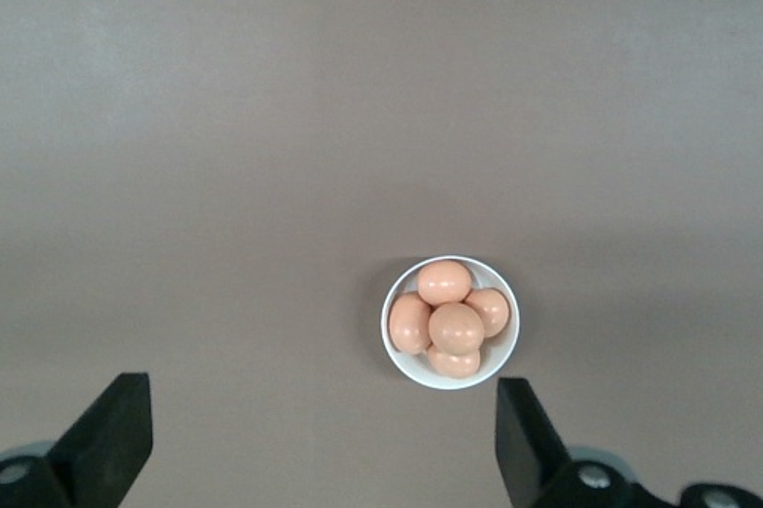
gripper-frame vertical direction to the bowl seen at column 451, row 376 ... Down.
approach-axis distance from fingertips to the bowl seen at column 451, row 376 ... 0.324 m.
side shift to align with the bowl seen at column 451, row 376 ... Right: 0.086 m.
